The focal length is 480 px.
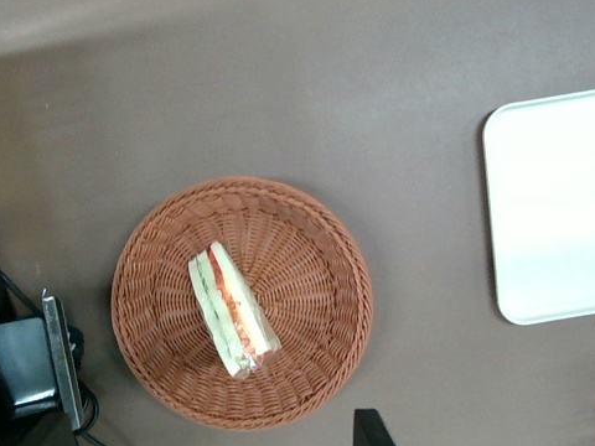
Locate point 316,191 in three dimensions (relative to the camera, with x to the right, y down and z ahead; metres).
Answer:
(0.022, -0.037, 0.577)

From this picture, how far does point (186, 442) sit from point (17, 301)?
0.914ft

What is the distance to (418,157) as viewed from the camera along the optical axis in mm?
578

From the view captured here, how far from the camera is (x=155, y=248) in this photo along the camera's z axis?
54.6 centimetres

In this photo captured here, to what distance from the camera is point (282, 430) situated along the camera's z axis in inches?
23.86

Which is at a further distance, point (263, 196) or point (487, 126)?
point (487, 126)

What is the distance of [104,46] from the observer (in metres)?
0.550

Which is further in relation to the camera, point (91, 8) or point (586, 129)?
point (586, 129)

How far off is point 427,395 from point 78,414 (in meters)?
0.423

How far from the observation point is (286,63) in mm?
561

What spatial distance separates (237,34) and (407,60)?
19.5 cm

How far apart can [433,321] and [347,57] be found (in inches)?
13.09

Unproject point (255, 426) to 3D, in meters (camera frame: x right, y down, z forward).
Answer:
(-0.049, 0.239, 0.545)

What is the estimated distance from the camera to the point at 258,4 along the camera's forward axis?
55.3 centimetres

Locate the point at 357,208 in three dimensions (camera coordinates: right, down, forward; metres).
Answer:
(0.071, -0.016, 0.581)

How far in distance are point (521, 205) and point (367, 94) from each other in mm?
226

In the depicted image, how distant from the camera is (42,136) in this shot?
556 millimetres

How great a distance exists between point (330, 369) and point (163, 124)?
13.72 inches

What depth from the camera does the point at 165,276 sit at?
0.569 m

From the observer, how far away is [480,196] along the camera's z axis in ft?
1.920

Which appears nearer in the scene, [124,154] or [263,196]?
[263,196]
